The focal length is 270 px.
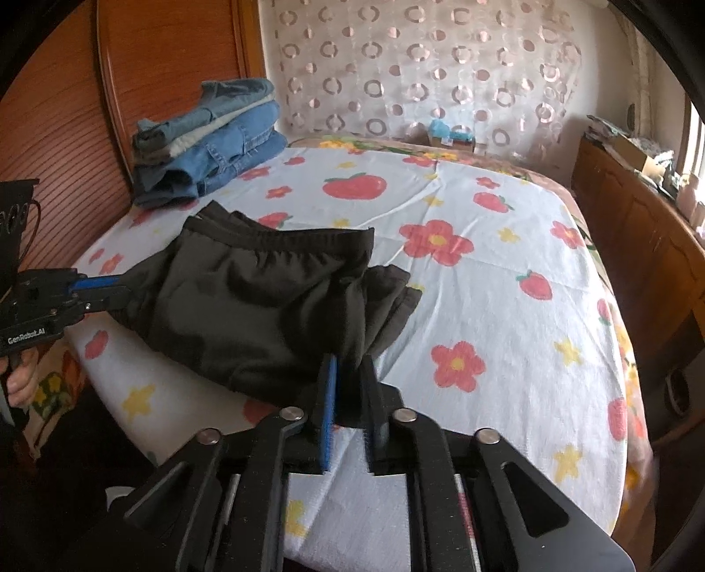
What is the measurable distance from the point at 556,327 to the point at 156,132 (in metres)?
0.492

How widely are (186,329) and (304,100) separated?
2.260 metres

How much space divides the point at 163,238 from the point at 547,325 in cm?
39.9

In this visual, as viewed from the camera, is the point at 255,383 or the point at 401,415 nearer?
the point at 401,415

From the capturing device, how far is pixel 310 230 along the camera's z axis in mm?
190

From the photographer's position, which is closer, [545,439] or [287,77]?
[545,439]

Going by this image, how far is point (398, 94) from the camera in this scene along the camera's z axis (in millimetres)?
1544

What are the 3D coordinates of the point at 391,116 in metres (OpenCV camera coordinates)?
(0.343, -1.293, 1.687)

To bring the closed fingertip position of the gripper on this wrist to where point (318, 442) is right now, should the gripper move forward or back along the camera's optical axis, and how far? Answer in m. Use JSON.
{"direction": "back", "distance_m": 0.061}

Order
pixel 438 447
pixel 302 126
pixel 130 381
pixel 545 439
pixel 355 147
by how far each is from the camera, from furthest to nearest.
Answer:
pixel 302 126
pixel 355 147
pixel 130 381
pixel 545 439
pixel 438 447

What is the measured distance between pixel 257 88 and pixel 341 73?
176.0cm

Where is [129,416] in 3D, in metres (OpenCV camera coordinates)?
(-0.147, 0.085, 0.126)

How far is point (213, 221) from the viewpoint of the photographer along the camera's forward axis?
0.700 feet

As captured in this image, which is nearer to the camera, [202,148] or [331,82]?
[202,148]

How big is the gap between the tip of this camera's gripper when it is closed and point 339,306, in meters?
0.036

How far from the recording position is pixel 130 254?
0.262 meters

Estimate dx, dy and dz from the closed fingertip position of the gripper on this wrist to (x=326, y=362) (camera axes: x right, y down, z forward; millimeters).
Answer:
(-9, -7, -19)

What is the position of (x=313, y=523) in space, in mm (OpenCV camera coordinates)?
(-15, 110, 93)

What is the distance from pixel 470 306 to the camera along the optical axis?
178 millimetres

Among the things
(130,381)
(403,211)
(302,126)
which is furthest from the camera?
(302,126)

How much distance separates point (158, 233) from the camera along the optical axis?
28.6 centimetres

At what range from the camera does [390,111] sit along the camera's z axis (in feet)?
5.444

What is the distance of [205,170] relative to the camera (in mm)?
294

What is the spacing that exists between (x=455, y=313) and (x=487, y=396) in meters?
0.062

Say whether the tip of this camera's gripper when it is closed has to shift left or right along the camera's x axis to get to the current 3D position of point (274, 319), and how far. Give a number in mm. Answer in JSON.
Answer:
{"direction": "left", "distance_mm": 43}

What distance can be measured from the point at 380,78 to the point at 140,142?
1865 mm

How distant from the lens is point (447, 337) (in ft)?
0.535
